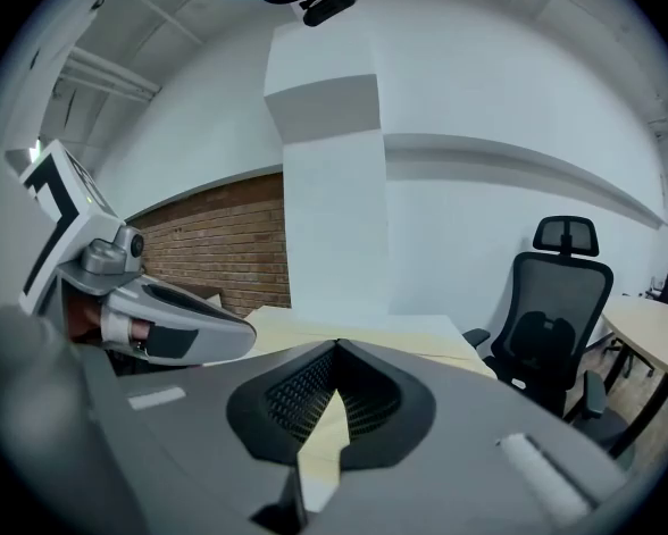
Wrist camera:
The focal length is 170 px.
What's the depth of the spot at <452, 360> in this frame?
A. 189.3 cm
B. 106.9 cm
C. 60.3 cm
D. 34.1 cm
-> D. 34.1 cm
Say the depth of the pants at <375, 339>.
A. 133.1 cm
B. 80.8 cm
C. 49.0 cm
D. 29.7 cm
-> C. 49.0 cm
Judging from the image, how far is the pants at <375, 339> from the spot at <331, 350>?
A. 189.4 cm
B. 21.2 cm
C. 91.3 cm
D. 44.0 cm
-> D. 44.0 cm
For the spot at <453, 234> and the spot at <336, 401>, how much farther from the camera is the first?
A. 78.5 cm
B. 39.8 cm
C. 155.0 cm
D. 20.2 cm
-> B. 39.8 cm
